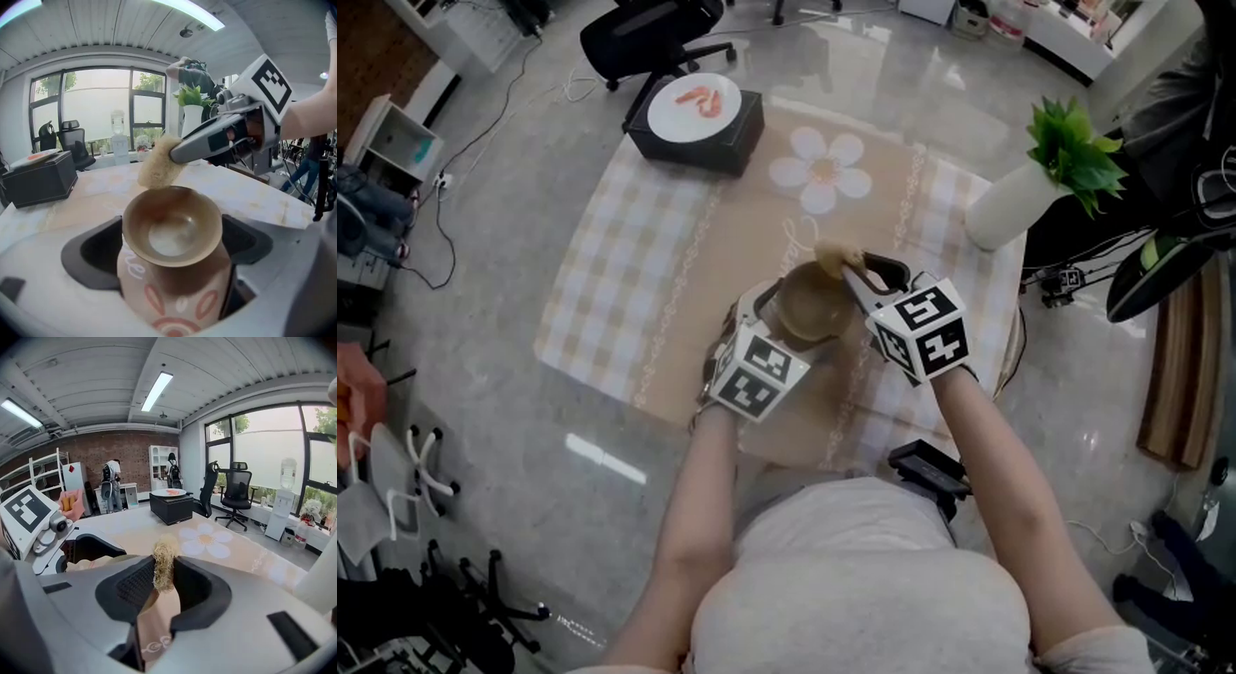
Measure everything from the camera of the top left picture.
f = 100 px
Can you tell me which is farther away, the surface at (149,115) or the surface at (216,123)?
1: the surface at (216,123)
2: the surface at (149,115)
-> 2
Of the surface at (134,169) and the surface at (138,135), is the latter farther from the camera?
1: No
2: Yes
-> 2
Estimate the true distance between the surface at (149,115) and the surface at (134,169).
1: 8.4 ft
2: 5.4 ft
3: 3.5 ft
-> 1
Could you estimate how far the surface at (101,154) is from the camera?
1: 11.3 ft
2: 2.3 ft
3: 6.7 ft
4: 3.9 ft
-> 3
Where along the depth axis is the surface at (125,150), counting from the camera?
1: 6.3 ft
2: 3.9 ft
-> 1
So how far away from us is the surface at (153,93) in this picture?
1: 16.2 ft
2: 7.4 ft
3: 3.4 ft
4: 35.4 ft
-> 2
